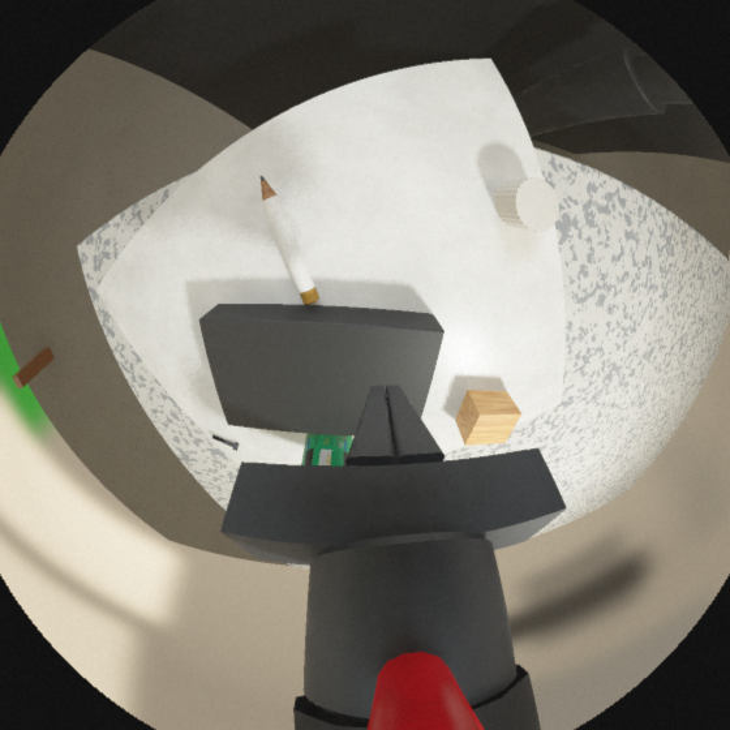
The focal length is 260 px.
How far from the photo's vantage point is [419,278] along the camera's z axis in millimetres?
190

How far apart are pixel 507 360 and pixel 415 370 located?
0.364ft

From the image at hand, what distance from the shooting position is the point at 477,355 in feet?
0.75

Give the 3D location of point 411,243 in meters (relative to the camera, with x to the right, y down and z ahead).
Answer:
(0.034, -0.089, 0.175)

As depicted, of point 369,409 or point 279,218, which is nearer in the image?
point 369,409

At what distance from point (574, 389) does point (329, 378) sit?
11.95 inches

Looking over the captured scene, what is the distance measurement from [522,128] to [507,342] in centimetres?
19.4

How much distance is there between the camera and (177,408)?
10.26 inches

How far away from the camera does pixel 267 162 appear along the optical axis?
0.14m

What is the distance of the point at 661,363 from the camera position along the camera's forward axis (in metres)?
0.24

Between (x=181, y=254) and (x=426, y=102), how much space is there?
0.737 feet

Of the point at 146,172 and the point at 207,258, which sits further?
the point at 146,172

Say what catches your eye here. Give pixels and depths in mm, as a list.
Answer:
- cap [527, 204]: 128 mm
- box [316, 363]: 189 mm
- bolt [226, 441]: 281 mm
- block [486, 417]: 222 mm
- marker [288, 244]: 162 mm

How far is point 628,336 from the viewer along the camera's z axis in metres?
0.22

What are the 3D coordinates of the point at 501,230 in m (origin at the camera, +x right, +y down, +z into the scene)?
(0.107, -0.106, 0.167)

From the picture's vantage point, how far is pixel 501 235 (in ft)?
0.56

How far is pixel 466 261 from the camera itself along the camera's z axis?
182 mm
